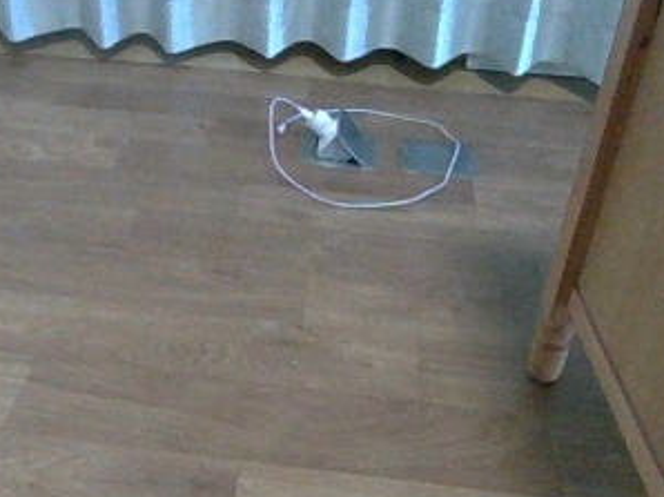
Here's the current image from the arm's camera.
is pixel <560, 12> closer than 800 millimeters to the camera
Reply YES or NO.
NO

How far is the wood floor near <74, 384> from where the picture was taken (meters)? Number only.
0.936

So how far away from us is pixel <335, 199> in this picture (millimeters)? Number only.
1355

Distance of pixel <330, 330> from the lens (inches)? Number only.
42.0

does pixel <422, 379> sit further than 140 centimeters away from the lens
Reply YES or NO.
NO

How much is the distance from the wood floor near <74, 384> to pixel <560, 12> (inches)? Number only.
49.5

